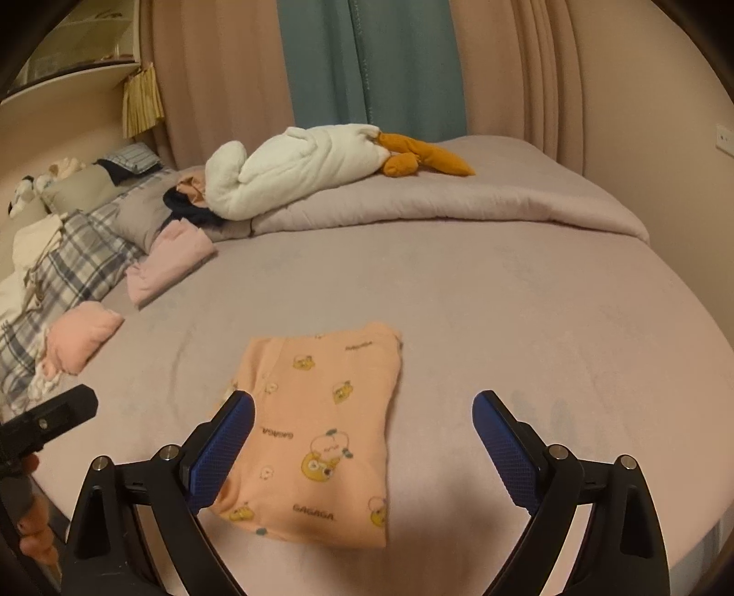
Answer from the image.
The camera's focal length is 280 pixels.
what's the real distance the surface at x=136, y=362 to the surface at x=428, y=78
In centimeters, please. 143.4
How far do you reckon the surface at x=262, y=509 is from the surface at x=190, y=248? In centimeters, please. 60.8
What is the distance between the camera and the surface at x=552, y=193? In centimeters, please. 52.3
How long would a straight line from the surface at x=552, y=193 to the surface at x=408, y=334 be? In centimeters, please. 53.0
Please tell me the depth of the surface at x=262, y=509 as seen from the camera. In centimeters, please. 18.0
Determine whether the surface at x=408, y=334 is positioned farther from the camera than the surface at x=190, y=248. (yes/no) no
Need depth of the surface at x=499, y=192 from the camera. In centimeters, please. 54.4
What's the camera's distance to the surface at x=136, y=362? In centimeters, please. 37.0
